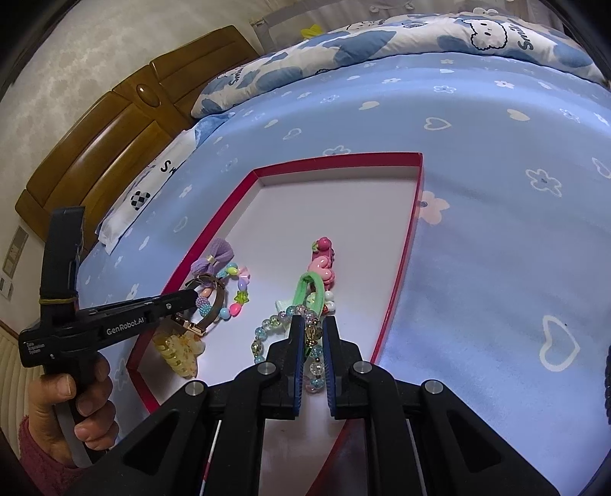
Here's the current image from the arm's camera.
**How far from the camera would you say point (395,384) is? (Unit: mm)**
67 mm

**Depth estimate for the tray seen at (336,160), please. (Unit: mm)
Write "not visible" for anything that's not in the picture.**
225 mm

**Is point (470,195) more distant from the camera than 70 mm?**
yes

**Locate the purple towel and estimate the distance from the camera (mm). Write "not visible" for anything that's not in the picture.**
not visible

